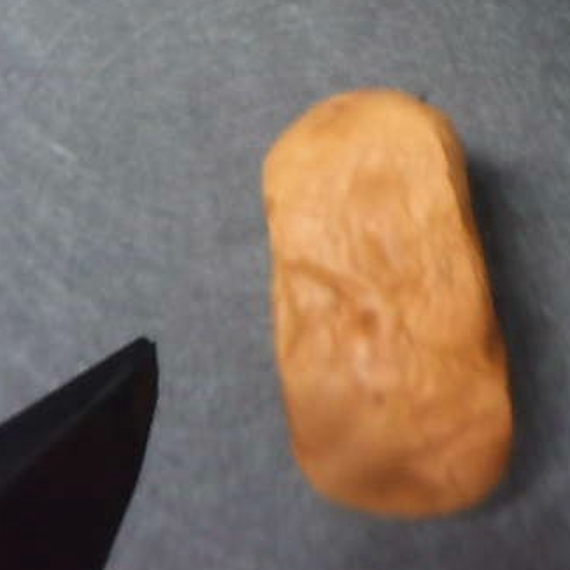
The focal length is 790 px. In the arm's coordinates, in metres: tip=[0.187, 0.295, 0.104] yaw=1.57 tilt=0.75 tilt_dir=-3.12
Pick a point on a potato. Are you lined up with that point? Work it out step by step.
Potato: pixel (384, 300)
Where the gripper would land, going straight down: (377, 392)
Gap right in the image ≈ 0.002 m
Gap up in the image ≈ 0.019 m
Image right, in the arm's axes = (cos(yaw), sin(yaw)) = (cos(1.57), sin(1.57)) = (0.001, 1.000)
Image up, in the arm's axes = (-sin(yaw), cos(yaw)) = (-1.000, 0.001)
Move = gap right × image right + gap up × image up = 0.002 × (0.001, 1.000) + 0.019 × (-1.000, 0.001) = (-0.019, 0.002) m
New position = tip + move = (0.187, 0.295) + (-0.019, 0.002) = (0.168, 0.297) m
Length of the move = √((-0.019)² + 0.002²) = 0.019 m
Lined up (within 0.02 m)? 0.019 < 0.02, so yes
